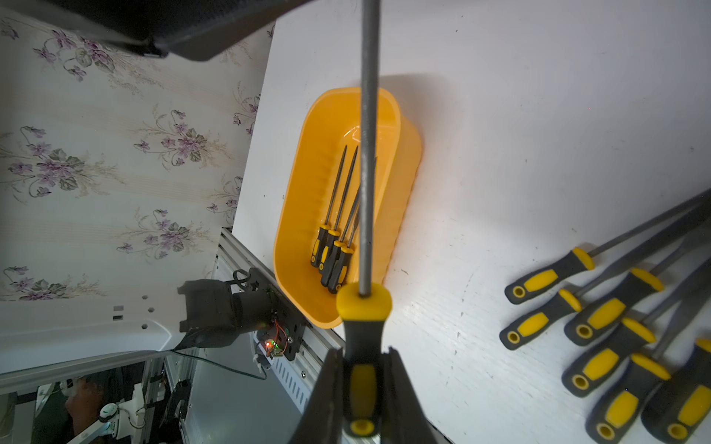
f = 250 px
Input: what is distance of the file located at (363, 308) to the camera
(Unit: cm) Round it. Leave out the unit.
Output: 8
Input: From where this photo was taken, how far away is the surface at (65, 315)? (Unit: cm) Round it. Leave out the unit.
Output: 26
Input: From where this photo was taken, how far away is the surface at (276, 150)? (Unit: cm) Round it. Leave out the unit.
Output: 50
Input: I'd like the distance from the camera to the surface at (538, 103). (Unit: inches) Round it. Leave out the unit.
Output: 8
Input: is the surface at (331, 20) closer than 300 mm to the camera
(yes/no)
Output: no
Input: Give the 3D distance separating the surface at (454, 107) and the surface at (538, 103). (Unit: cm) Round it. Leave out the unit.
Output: 7
